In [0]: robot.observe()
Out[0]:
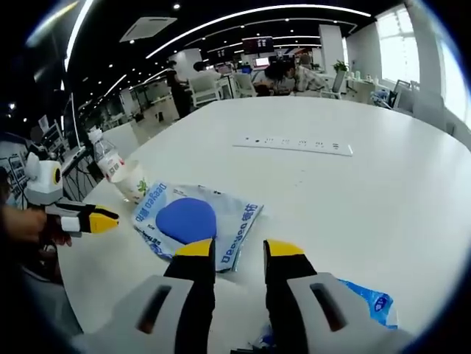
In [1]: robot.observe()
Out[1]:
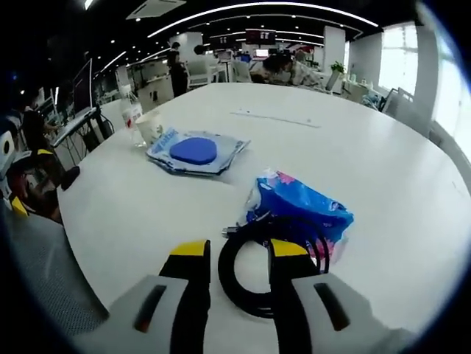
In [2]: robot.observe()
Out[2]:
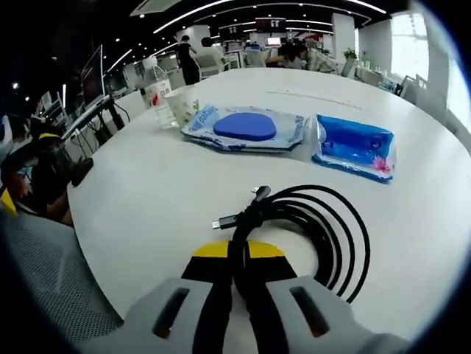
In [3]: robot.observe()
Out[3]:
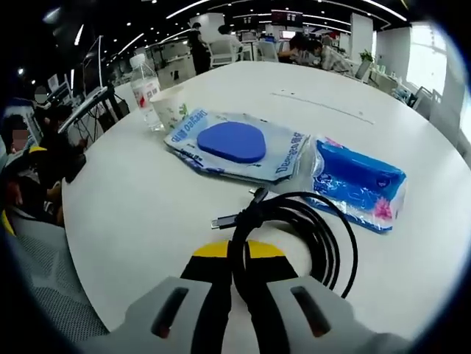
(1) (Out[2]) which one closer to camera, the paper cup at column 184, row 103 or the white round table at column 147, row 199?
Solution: the white round table
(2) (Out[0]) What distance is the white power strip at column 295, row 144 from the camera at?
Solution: about 35.1 cm
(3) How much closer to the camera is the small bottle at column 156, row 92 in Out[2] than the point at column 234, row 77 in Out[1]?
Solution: 285.3 cm
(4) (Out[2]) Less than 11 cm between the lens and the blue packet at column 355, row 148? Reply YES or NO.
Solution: NO
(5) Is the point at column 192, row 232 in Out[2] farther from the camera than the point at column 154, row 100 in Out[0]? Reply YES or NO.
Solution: NO
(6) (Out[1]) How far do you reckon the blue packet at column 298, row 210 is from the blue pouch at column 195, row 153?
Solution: about 22.2 cm
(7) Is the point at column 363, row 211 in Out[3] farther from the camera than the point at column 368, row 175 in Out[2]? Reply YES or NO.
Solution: NO
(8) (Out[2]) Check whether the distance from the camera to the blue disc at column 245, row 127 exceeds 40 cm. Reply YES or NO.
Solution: NO
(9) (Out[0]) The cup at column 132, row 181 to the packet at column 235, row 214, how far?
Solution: about 19.2 cm
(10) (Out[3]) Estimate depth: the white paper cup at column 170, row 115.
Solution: about 24.7 cm
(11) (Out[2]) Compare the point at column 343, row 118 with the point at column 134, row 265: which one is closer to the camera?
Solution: the point at column 134, row 265
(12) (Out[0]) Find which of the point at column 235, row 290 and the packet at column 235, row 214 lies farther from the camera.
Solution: the packet at column 235, row 214
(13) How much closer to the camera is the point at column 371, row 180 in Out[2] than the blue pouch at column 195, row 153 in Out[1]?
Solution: 15.0 cm
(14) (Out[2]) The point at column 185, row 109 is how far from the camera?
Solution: about 27.8 cm
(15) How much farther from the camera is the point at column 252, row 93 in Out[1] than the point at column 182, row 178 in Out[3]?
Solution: 50.1 cm
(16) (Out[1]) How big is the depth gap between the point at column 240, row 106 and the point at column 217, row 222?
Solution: about 34.6 cm
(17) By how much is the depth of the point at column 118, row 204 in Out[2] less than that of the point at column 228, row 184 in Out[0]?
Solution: 9.9 cm
